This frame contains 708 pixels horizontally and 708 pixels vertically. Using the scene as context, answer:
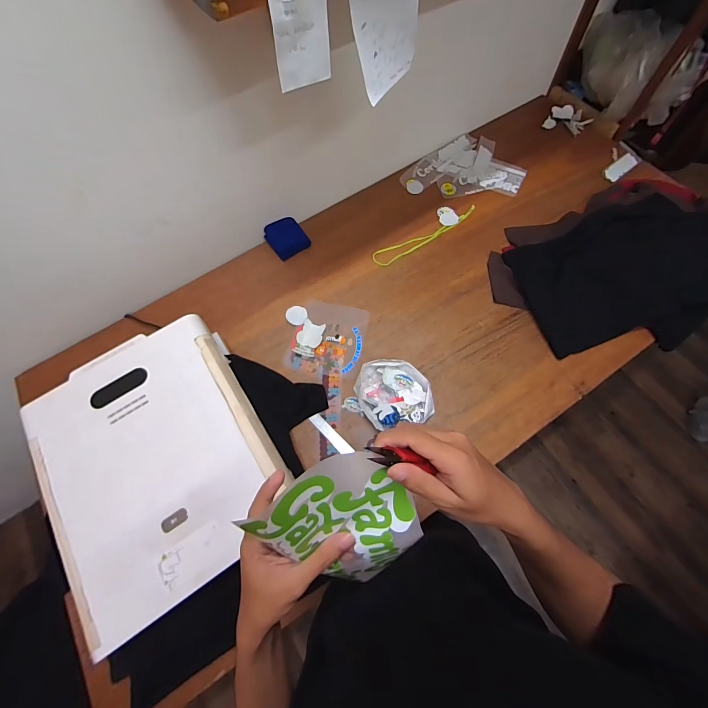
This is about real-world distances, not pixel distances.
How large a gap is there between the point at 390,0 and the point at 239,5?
217 millimetres

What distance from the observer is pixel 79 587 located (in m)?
0.588

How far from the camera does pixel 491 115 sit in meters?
1.193

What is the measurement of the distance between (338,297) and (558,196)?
78.4cm

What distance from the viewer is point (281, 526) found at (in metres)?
0.273

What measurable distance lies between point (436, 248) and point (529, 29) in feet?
2.523

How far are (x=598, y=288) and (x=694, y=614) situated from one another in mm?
1411

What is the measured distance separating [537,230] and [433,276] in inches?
14.07

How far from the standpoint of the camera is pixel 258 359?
2.959 feet

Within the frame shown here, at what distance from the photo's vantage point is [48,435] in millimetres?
675

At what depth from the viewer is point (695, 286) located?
840 millimetres

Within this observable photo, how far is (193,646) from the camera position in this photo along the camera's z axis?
69.4 centimetres

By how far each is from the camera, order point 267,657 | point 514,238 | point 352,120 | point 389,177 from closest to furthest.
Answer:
point 267,657 → point 352,120 → point 514,238 → point 389,177

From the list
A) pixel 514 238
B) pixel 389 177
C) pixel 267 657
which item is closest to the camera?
pixel 267 657

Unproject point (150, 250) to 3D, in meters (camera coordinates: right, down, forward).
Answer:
(-0.550, -0.282, 0.904)

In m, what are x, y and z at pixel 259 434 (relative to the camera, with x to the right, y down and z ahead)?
(-0.189, 0.159, 0.674)

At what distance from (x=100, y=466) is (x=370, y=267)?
0.802 m

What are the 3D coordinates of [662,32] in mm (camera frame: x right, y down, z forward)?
(929, -969, 985)

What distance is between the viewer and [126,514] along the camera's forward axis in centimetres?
62.6

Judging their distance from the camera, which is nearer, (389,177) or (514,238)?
(514,238)

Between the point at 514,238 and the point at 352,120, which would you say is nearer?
the point at 352,120

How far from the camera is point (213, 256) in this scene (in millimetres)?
1020
